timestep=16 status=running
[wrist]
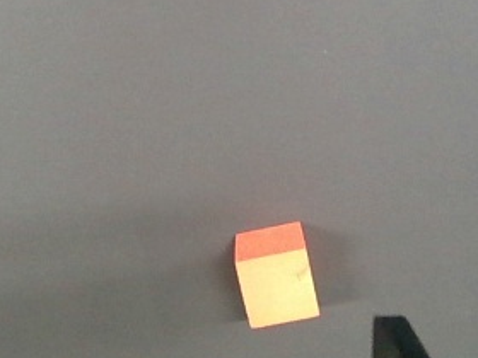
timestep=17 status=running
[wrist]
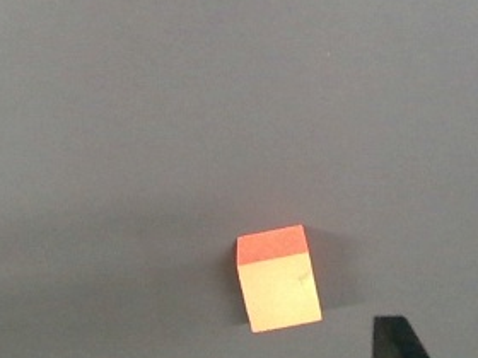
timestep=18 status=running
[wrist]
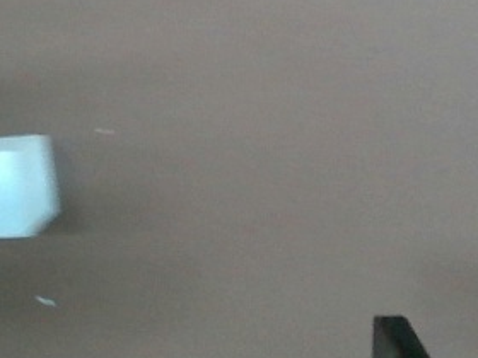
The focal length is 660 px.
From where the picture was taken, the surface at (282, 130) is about 50.3 cm away.
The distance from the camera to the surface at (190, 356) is 55.6 cm.
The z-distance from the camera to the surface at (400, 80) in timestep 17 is 57.2 cm.
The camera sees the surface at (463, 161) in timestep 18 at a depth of 50.7 cm.
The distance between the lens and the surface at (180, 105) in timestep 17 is 57.8 cm.
